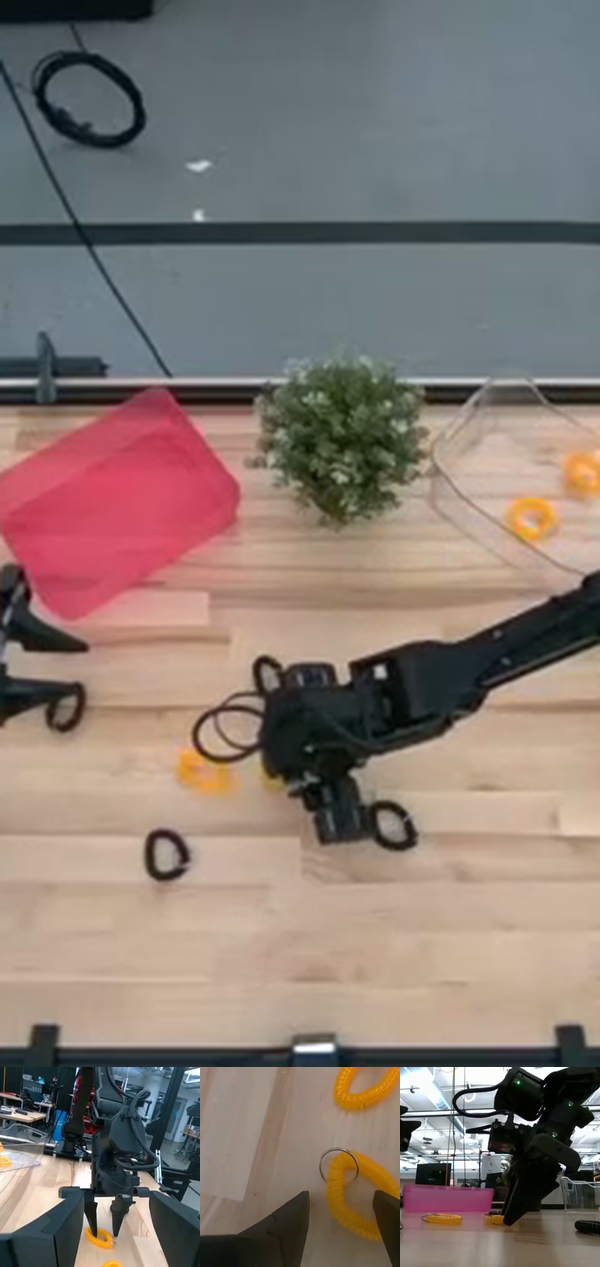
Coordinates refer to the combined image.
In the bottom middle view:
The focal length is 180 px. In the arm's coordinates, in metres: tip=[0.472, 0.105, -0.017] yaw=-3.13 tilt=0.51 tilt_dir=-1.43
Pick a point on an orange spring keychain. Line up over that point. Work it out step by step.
Orange spring keychain: at (359, 1194)
Where the gripper would land: (344, 1198)
Error right in the image ≈ 0.008 m
Error up in the image ≈ 0.002 m
Image right, in the arm's axes = (cos(yaw), sin(yaw)) = (cos(-3.13), sin(-3.13)) = (-1.000, -0.012)
Image up, in the arm's axes = (-sin(yaw), cos(yaw)) = (0.012, -1.000)
Move = error right × image right + error up × image up = 0.008 × (-1.000, -0.012) + 0.002 × (0.012, -1.000) = (-0.008, -0.002) m
New position = tip + move = (0.472, 0.105) + (-0.008, -0.002) = (0.464, 0.103) m
Length of the move = √((-0.008)² + (-0.002)²) = 0.008 m
Lined up before the move (within 0.02 m)? 0.008 < 0.02, so yes
